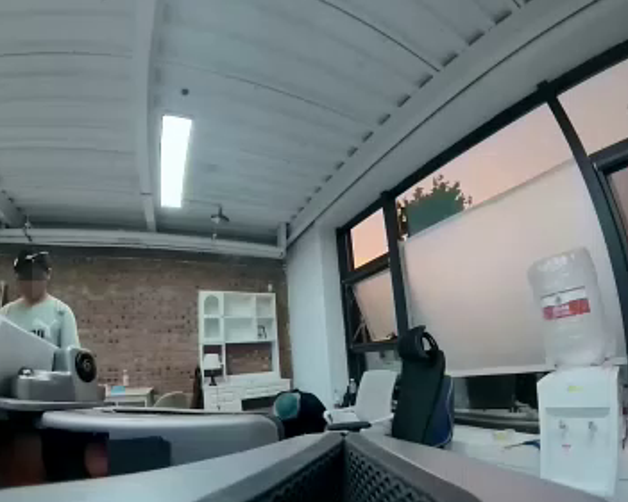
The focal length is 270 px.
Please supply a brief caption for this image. Workspace interior beneath a pinkish sky
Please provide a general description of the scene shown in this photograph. The photograph shows an indoor workspace with a pale ribbed ceiling, an exposed masonry wall and large dark-framed windows. A person wearing a cap and a light top stands at the left, while chairs, a shelving unit and a water dispenser occupy the rest of the room. The sky outside the windows has a soft pinkish-orange tint.
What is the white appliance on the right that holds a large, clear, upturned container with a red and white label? A water dispenser
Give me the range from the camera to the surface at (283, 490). 0.2 ft
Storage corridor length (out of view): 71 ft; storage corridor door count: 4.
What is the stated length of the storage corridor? The stated length of the storage corridor is 71 ft.
